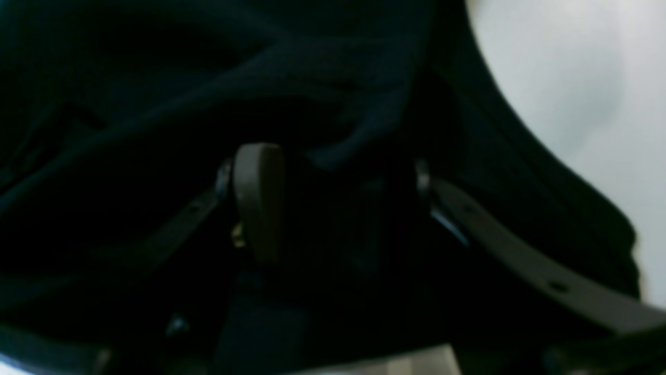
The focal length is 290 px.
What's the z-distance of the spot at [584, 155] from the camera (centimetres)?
11.6 cm.
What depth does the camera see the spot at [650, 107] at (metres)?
0.109 m.
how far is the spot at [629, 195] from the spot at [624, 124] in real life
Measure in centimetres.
2.8 cm.
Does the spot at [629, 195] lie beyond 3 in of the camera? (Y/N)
Y.
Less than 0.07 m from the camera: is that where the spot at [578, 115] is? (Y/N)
N.
